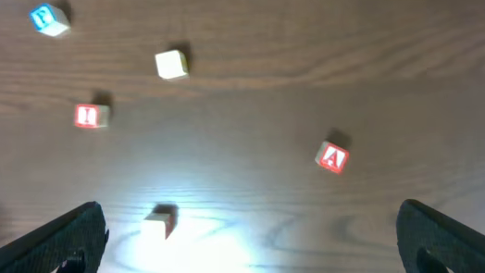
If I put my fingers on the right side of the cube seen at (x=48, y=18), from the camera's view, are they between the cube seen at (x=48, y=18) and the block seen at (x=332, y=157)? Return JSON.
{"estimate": "yes"}
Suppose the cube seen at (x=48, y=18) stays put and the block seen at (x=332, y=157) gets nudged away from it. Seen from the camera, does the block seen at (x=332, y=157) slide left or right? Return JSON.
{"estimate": "right"}
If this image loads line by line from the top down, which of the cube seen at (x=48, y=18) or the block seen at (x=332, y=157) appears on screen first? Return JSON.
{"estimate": "the cube"}
